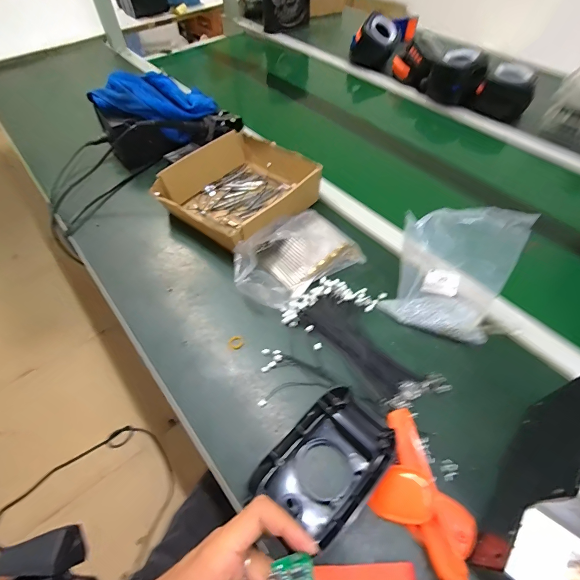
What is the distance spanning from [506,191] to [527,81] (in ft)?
0.868

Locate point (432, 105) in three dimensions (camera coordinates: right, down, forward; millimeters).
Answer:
(365, -473, 884)

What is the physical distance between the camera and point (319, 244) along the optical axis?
1.714 ft

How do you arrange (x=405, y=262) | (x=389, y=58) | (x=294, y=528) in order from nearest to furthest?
(x=294, y=528) < (x=405, y=262) < (x=389, y=58)

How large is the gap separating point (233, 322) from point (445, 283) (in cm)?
28.4

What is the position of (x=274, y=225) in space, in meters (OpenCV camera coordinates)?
(-0.025, -0.103, 0.553)

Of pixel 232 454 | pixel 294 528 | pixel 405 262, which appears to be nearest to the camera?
pixel 294 528

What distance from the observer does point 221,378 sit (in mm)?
438

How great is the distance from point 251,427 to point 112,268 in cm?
36.3

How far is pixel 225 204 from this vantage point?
632mm

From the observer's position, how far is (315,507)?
34.7cm

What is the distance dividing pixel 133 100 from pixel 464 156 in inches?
32.10

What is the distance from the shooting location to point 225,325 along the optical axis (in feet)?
1.581

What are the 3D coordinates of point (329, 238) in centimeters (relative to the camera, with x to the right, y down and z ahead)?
(6.1, -7.9, 52.9)

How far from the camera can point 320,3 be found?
4.341 feet

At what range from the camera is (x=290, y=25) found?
1205mm

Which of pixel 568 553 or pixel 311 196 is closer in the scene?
pixel 568 553

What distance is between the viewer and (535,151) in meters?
0.772

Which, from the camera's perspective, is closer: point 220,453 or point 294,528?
point 294,528

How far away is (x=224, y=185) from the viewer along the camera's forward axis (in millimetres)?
658

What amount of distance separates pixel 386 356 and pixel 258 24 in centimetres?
130.3

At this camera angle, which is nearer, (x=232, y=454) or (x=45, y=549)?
(x=45, y=549)

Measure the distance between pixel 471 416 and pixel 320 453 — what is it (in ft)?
0.579
